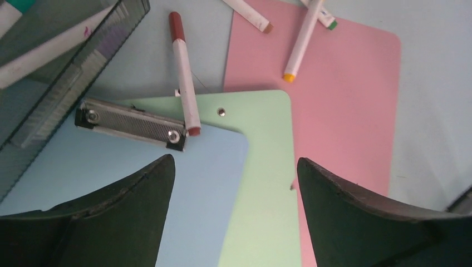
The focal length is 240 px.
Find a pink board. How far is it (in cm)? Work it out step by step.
Position in the image: (343, 90)
Edge pixels: (295, 156), (331, 31)
Span in the image = √((331 − 295)² + (156 − 31)²) = 130 px
True span ≈ 15.2 cm
Distance from the camera = focal length × true span ÷ span in the image = 240 × 15.2 ÷ 130 = 28.1 cm
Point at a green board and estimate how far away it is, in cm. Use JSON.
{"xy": [261, 245], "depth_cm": 25.4}
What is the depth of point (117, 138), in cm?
21.9
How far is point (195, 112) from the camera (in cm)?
21.8
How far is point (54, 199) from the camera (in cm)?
21.2
